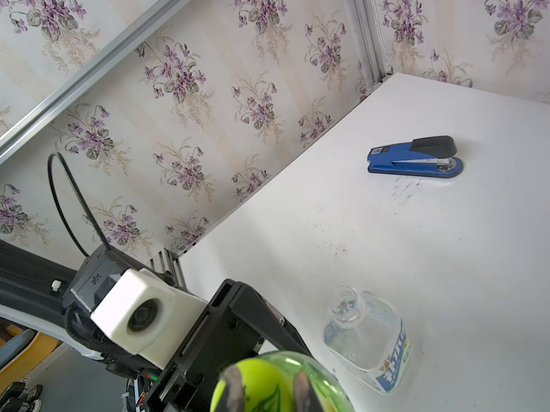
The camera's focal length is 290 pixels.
**Estimate depth: the yellow-green cap.
(1) 15.3 in
(2) 7.4 in
(3) 3.6 in**
3

**Estimate the straight-line distance from the gripper tips to the translucent green bottle at (267,372).**
0.2 in

